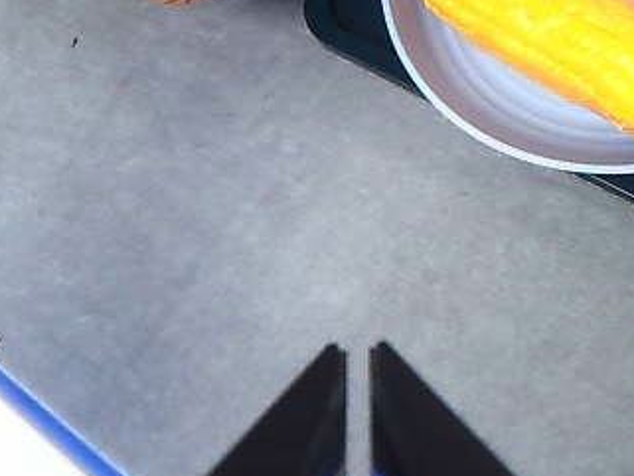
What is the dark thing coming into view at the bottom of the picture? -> It is the pair of dark fingers of the gripper.
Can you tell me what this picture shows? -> A dark two-fingered gripper points over a mostly bare grey surface, with a long yellow, corn-like item in a pale round dish on a dark tray at the top right and a bit of something orange at the top edge.
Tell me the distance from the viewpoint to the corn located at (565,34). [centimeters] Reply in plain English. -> The estimated depth of the corn located at (565,34) from the camera is 31.1 cm.
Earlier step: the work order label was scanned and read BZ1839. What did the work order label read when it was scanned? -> BZ1839
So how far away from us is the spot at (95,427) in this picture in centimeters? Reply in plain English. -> In this image, the depth of the spot at (95,427) is roughly 40.8 cm.
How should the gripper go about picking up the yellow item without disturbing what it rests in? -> Close the fingers gently across its narrow side and lift straight up, clear of the rim.
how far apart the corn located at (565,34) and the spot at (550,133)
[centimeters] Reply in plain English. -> The distance separating the corn located at (565,34) and the spot at (550,133) is roughly 4.7 cm.
